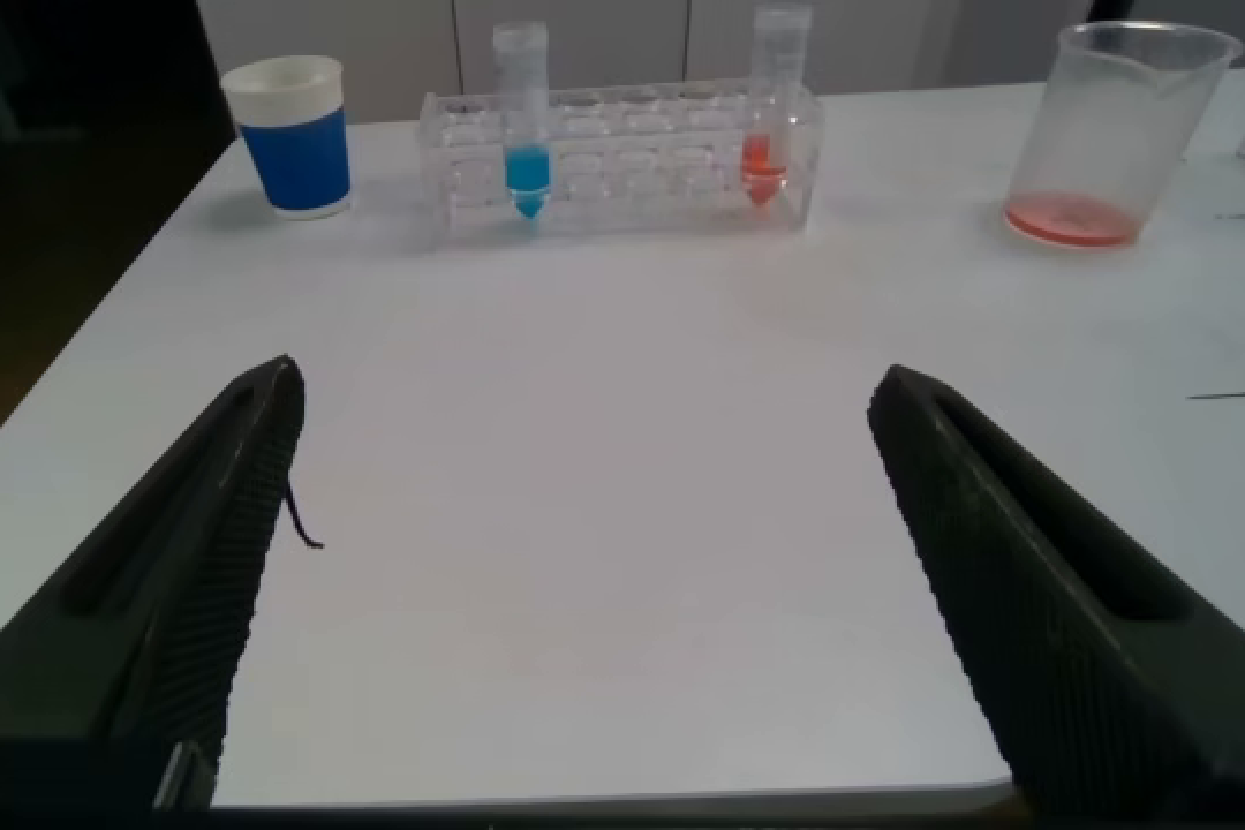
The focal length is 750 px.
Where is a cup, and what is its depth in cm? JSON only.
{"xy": [287, 102], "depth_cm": 46.2}
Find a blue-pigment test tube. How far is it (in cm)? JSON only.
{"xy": [522, 38], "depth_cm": 41.5}
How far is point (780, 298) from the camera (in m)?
0.409
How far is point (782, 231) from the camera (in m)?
0.466
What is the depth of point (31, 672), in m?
0.063
